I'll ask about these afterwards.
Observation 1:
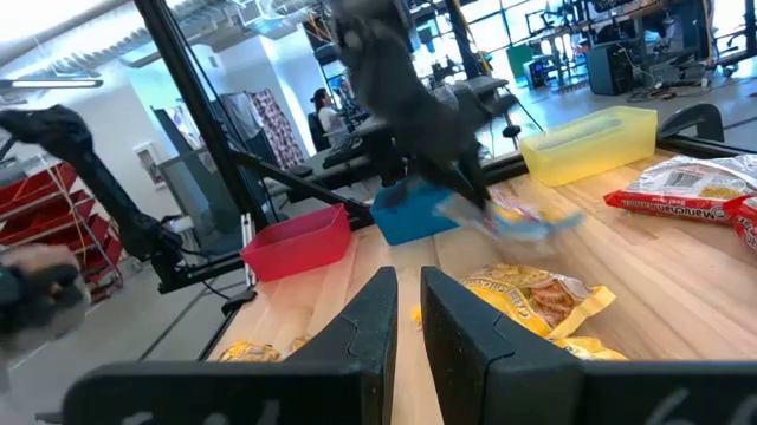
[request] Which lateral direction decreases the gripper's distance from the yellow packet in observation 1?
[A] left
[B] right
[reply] B
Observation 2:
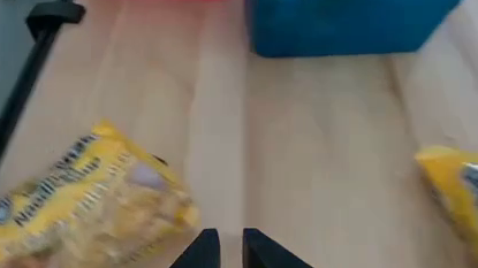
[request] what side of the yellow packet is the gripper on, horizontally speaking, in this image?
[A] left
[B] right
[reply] B
